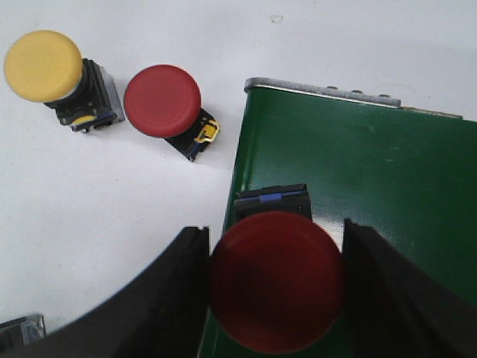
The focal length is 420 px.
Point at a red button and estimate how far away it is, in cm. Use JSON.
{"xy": [163, 100], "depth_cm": 21.1}
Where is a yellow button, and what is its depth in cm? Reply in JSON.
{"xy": [43, 63], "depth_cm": 21.3}
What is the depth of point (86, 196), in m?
0.276
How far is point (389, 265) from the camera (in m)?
0.095
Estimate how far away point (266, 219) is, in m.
0.118
